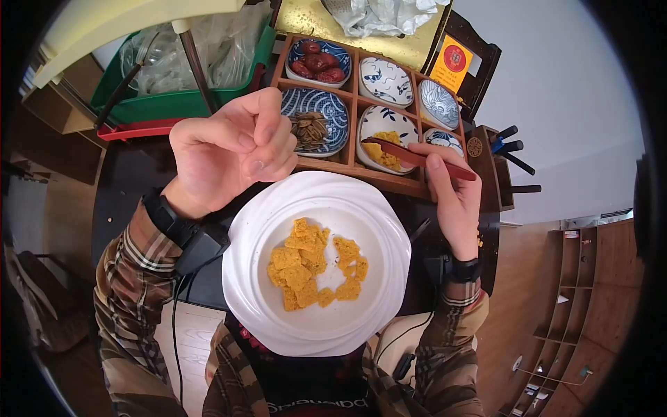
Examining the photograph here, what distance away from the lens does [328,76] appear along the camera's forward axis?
0.793 ft

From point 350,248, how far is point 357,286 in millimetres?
51

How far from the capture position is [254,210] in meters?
0.211

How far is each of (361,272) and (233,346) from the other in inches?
12.41

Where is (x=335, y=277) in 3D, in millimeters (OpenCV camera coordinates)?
(14, 87, 260)

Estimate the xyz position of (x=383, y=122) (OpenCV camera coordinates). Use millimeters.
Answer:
(85, -124, 284)

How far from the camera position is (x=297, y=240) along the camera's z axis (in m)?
0.232

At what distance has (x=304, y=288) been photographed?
0.776 ft

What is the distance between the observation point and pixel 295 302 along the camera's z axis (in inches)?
9.15

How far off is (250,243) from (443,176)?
214 mm

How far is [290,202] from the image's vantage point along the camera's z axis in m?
0.222

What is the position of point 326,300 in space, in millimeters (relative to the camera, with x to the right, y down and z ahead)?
(2, 115, 250)

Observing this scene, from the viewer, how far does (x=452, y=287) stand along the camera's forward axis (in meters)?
0.252

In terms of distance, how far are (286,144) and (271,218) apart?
0.083 m

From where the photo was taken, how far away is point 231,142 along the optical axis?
0.136 meters

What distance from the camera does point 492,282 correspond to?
36.5 cm

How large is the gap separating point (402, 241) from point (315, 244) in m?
0.106
